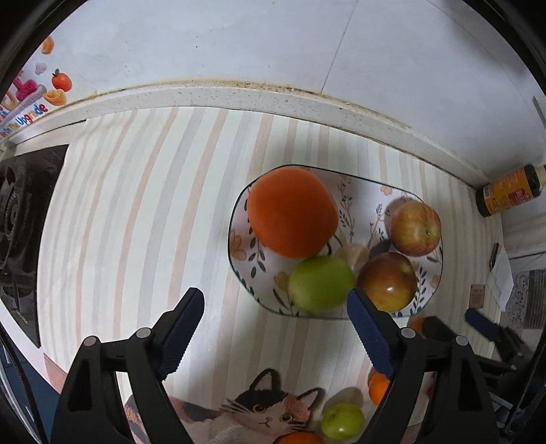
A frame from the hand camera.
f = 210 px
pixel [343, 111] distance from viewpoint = 23 cm
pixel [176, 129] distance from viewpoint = 24 cm
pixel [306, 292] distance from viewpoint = 16 cm
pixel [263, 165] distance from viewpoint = 24 cm
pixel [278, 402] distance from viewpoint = 19 cm
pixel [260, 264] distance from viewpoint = 21 cm
